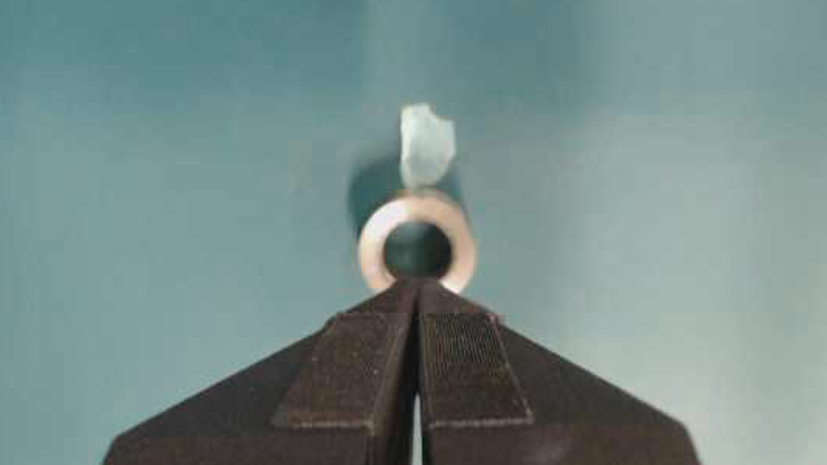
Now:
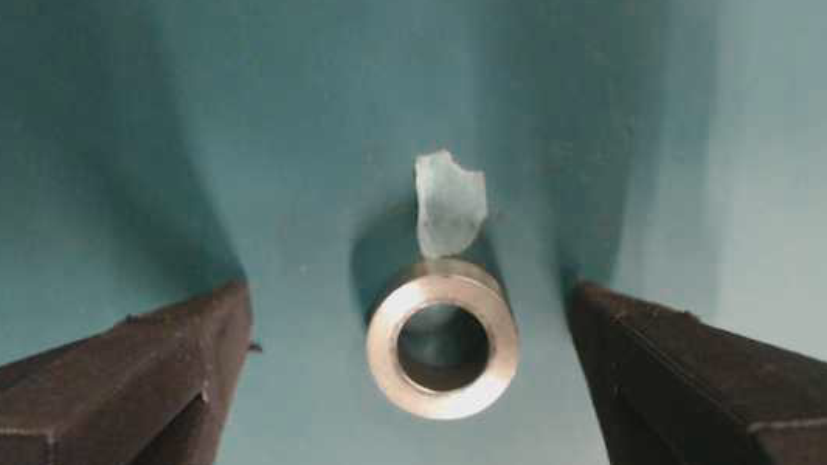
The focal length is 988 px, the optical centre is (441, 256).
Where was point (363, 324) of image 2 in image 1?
[356, 236]
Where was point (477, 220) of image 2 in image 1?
[447, 158]
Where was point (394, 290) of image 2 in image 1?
[382, 208]
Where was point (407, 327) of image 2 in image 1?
[390, 238]
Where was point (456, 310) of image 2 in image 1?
[429, 227]
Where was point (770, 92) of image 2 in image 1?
[674, 66]
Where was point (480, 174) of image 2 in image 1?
[451, 122]
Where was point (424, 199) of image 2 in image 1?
[406, 141]
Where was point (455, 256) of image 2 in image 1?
[429, 185]
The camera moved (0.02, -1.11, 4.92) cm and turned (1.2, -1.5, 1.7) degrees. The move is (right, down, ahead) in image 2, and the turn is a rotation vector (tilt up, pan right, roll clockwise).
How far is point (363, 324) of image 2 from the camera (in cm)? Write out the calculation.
In image 1: (356, 236)
Lens distortion: small
With the camera's turn undone = (356, 236) rotated by (-1.2, 1.5, -1.7) degrees = (382, 259)
Parallax in y = 259 − 324 = -65 px
Pixels from centre = 259 − 256 = 3 px
Depth = (focal length × move down − pixels from centre × move ahead) / parallax = (988 × (-1.11) − 3 × 4.92) / (-65) = (-1096.68 − 14.76) / (-65) = -1111.44 / (-65) = 17.1 cm
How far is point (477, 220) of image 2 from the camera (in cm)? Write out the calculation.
In image 1: (447, 158)
Lens distortion: small
With the camera's turn undone = (447, 158) rotated by (-1.2, 1.5, -1.7) degrees = (470, 178)
Parallax in y = 178 − 220 = -42 px
Pixels from centre = 178 − 256 = -78 px
Depth = (focal length × move down − pixels from centre × move ahead) / parallax = (988 × (-1.11) − (-78) × 4.92) / (-42) = (-1096.68 − (-383.76)) / (-42) = -712.92 / (-42) = 17.0 cm
